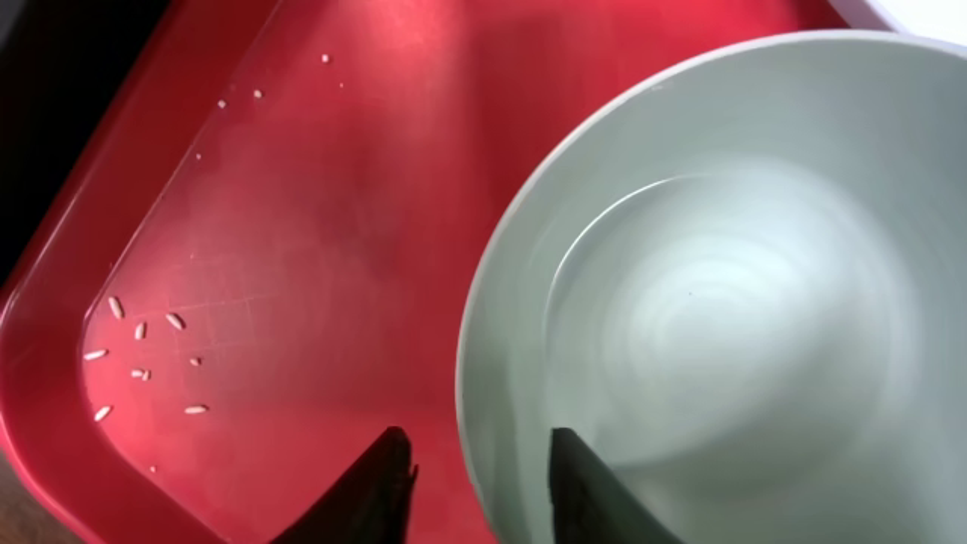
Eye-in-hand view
(1) wrist cam: the red tray at (302, 227) above or below the jaws' center line, how far
Solution: Up 25mm.
(2) How much further along its pointing direction must the tool tip go to reach the level of the red tray at (302, 227)?
Solution: 59mm.
(3) Approach-axis distance from fingertips to the pale-green bowl at (726, 302), please.
Solution: 34mm.
(4) If the gripper were to line up with the pale-green bowl at (726, 302), would it shift left or right?
Solution: Right.
(5) What lateral offset do the fingertips have to make up to be aligned with the red tray at (302, 227)?
Solution: Left 50mm.
